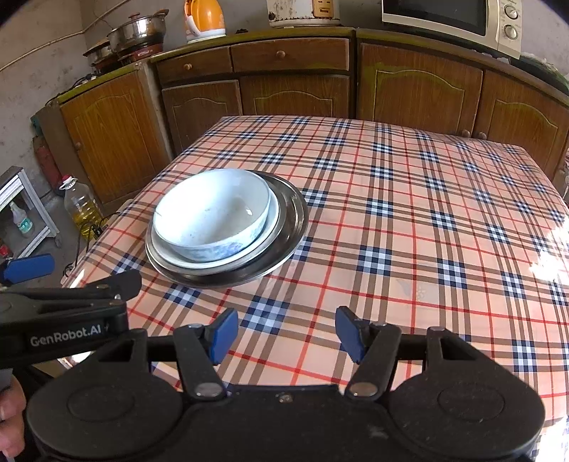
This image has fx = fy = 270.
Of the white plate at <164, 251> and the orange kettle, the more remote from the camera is the orange kettle.
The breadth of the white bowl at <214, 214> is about 126mm.
